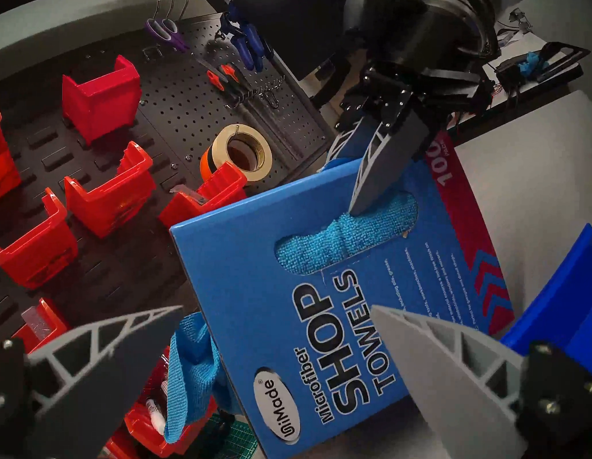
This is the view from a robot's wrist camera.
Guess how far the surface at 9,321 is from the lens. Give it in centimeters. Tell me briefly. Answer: Roughly 31.2 cm.
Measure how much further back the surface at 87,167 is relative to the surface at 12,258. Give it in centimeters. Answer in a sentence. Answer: The surface at 87,167 is 20.7 cm farther back.
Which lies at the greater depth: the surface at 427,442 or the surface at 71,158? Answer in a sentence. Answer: The surface at 71,158 sits farther back.
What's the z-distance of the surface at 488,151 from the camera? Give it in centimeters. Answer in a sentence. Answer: The surface at 488,151 sits about 60.9 cm away.
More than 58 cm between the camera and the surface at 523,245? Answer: no
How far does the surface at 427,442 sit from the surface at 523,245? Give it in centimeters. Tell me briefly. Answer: Estimated: 26.5 cm.
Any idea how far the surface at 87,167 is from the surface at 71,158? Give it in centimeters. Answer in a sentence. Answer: It's about 3.3 cm.
